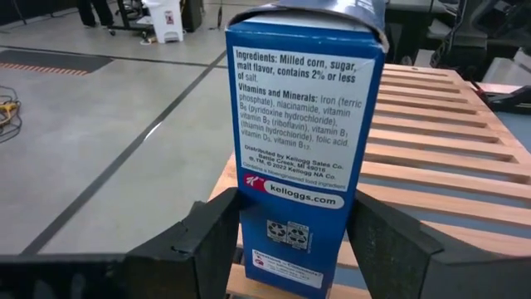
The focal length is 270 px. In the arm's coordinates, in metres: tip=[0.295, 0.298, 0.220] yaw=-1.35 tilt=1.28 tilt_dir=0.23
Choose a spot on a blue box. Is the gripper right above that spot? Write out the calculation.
Blue box: at (307, 46)
Spot straight below the gripper: (292, 199)
Error right in the image: about 0.003 m
Error up in the image: about -0.007 m, after correcting for the viewing angle (in raw pixels, the point is above the landing spot)
Image right, in the arm's axes = (cos(yaw), sin(yaw)) = (cos(-1.35), sin(-1.35)) = (0.219, -0.976)
Image up, in the arm's axes = (-sin(yaw), cos(yaw)) = (0.976, 0.219)
Move = error right * image right + error up * image up = 0.003 * (0.219, -0.976) + (-0.007) * (0.976, 0.219) = (-0.006, -0.004) m
Target = tip + move = (0.295, 0.298) + (-0.006, -0.004) = (0.289, 0.294) m
Distance to move = sqrt((-0.006)^2 + (-0.004)^2) = 0.007 m
Lined up (within 0.02 m)? 0.007 < 0.02, so yes
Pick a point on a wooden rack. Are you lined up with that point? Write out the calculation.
Wooden rack: at (440, 138)
Spot straight below the gripper: (292, 199)
Error right in the image: about 0.148 m
Error up in the image: about 0.131 m
Image right, in the arm's axes = (cos(yaw), sin(yaw)) = (cos(-1.35), sin(-1.35)) = (0.219, -0.976)
Image up, in the arm's axes = (-sin(yaw), cos(yaw)) = (0.976, 0.219)
Move = error right * image right + error up * image up = 0.148 * (0.219, -0.976) + 0.131 * (0.976, 0.219) = (0.160, -0.116) m
Target = tip + move = (0.295, 0.298) + (0.160, -0.116) = (0.455, 0.182) m
Distance to move = sqrt(0.160^2 + (-0.116)^2) = 0.198 m
Lined up (within 0.02 m)? 0.198 >= 0.02, so no
